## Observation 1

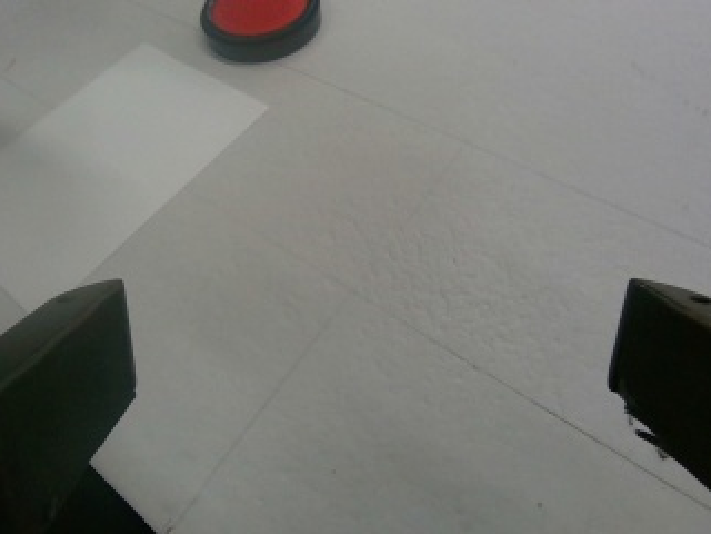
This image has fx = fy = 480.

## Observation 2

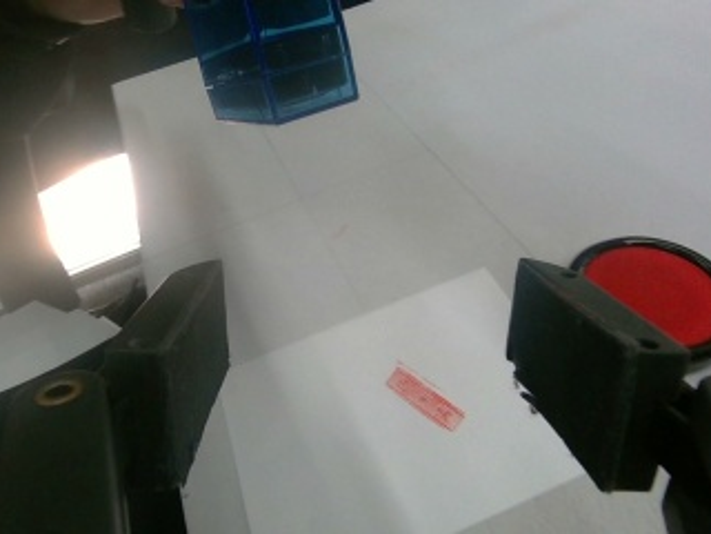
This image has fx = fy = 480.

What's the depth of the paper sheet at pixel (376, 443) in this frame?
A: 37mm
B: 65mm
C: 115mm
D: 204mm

D

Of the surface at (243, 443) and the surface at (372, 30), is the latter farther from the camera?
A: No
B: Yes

B

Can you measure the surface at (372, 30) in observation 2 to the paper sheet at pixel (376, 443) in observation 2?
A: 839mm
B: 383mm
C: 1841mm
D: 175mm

B

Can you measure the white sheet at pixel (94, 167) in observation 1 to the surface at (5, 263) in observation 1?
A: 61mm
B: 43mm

A

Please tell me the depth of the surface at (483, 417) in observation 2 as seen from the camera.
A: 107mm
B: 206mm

B

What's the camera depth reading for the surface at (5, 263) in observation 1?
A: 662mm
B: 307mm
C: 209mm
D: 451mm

C

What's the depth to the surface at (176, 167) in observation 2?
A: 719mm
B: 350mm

B

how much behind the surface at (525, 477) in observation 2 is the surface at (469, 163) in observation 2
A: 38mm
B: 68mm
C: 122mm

C

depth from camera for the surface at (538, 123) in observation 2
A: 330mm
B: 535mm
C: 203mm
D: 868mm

A

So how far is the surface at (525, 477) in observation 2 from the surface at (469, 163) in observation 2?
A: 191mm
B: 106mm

A

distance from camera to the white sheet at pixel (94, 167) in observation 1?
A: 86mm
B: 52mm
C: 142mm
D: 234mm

D

